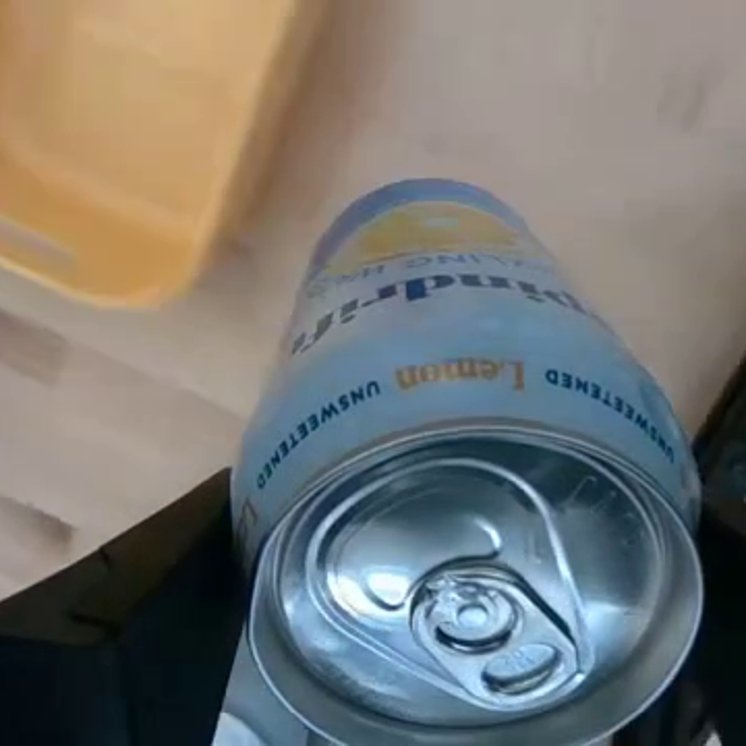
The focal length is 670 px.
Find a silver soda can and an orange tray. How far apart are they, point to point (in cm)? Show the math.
Silver soda can: pixel (467, 485), depth ≈ 7.5 cm
Orange tray: pixel (48, 125), depth ≈ 28.5 cm
Gap across the image ≈ 19.6 cm
Depth gap = 28.5 − 7.5 = 21.0 cm
Distance = √(gap across the image² + depth gap²) = √(19.6² + 21.0²) = 28.7 cm
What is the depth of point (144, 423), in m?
0.324
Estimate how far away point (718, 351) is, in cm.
28.9
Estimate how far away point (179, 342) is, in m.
0.311
